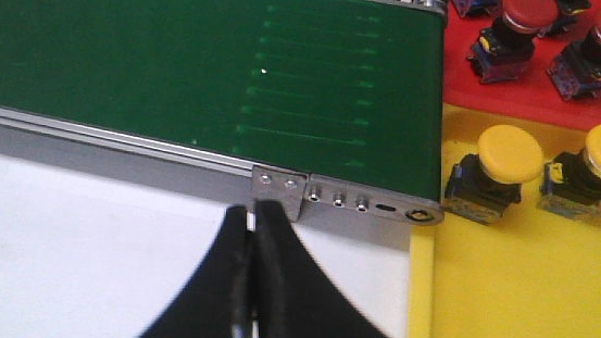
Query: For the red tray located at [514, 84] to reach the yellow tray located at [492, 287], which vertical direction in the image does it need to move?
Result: Down
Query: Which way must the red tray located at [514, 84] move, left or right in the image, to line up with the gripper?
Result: Left
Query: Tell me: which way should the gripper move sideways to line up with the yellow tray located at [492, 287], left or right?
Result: Right
